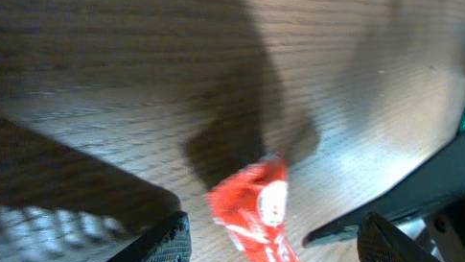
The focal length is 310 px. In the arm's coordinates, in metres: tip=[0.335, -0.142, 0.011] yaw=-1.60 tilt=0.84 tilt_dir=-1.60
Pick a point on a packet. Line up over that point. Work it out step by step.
Packet: pixel (246, 200)
Going straight down, the gripper lands at: (262, 223)
Offset right in the picture ≈ -0.002 m
Offset up in the picture ≈ 0.009 m
Picture right, in the arm's axes = (cos(yaw), sin(yaw)) = (cos(-1.60), sin(-1.60)) = (-0.029, -1.000)
Picture up, in the arm's axes = (-sin(yaw), cos(yaw)) = (1.000, -0.029)
Move = offset right · picture right + offset up · picture up = -0.002 · (-0.029, -1.000) + 0.009 · (1.000, -0.029) = (0.009, 0.002) m
New position = tip + move = (0.335, -0.142) + (0.009, 0.002) = (0.344, -0.140) m
Length of the move = √(0.009² + 0.002²) = 0.009 m
Lined up before moving (within 0.02 m)? 0.009 < 0.02, so yes
